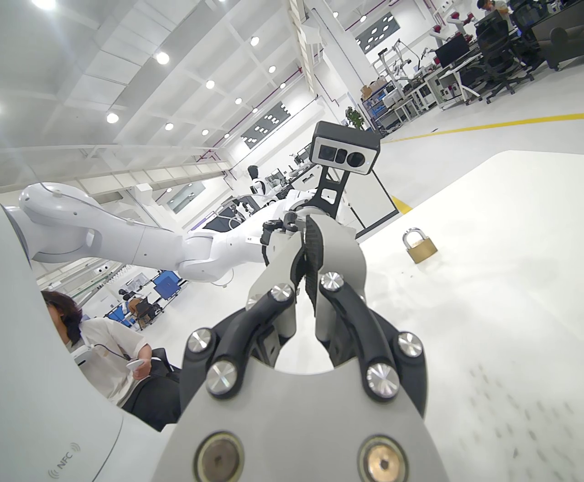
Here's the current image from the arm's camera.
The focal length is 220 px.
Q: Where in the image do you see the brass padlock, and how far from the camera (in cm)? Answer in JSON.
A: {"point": [420, 247], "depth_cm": 38}
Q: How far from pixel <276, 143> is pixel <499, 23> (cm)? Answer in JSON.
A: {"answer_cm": 498}
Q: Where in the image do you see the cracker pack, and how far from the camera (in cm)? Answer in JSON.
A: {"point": null, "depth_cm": null}
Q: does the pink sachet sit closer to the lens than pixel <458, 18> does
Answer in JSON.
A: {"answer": null}
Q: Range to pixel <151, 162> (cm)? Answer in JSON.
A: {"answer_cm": 542}
